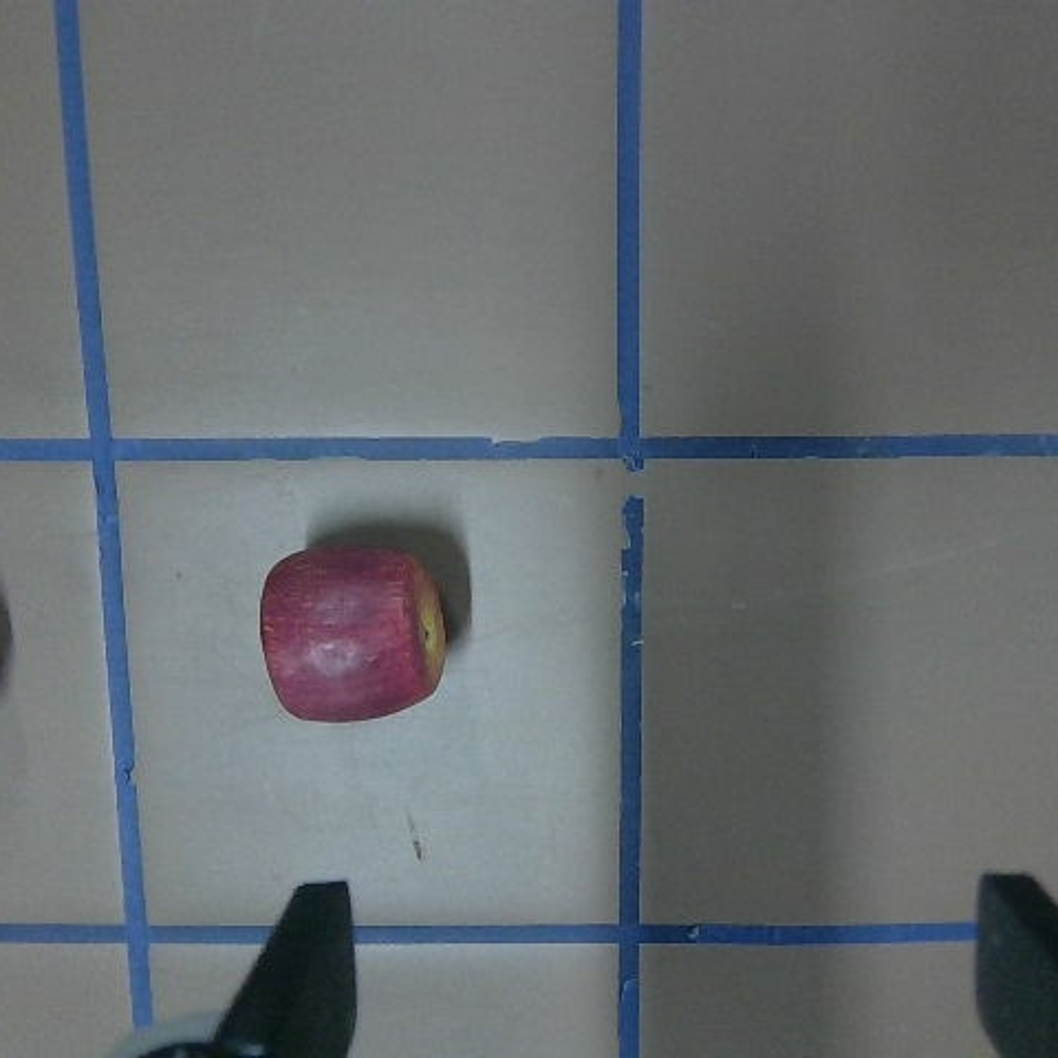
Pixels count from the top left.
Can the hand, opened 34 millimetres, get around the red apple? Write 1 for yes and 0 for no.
0
